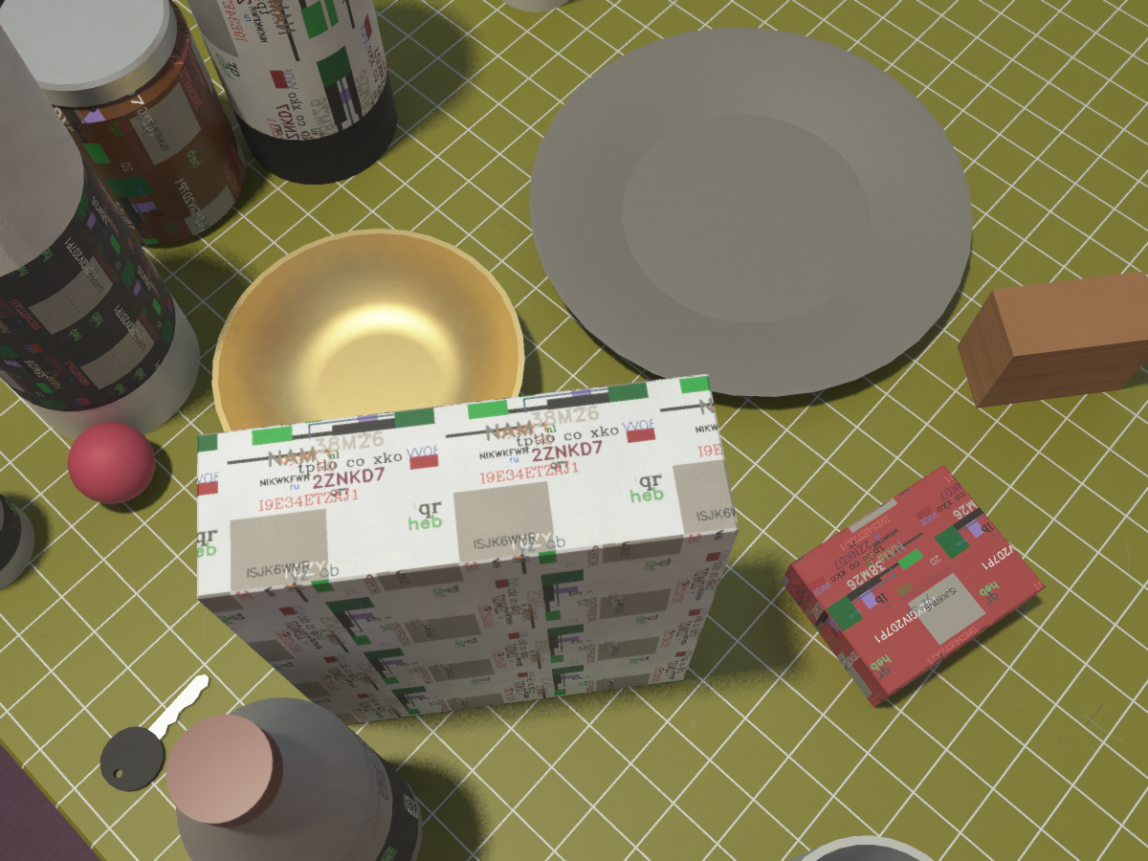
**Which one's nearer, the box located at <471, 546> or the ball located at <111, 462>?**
box

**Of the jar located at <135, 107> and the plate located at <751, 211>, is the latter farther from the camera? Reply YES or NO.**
YES

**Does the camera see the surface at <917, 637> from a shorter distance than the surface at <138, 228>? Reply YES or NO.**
YES

